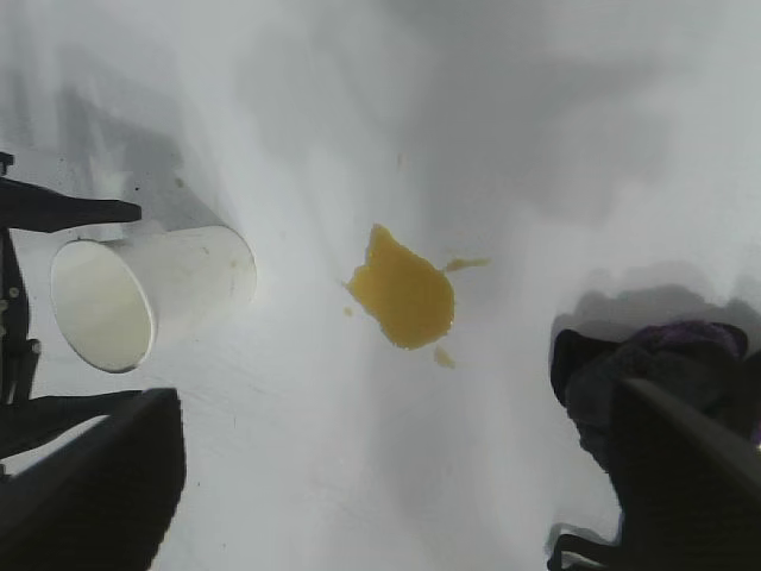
Splitting the image with a vertical line between the stain at x=397, y=286 and the cup at x=107, y=306, is the cup at x=107, y=306 in the left or right part?
left
Sorting the stain at x=397, y=286 and the cup at x=107, y=306 by pixel x in ascending order, which comes first, the stain at x=397, y=286 or the cup at x=107, y=306?
the cup
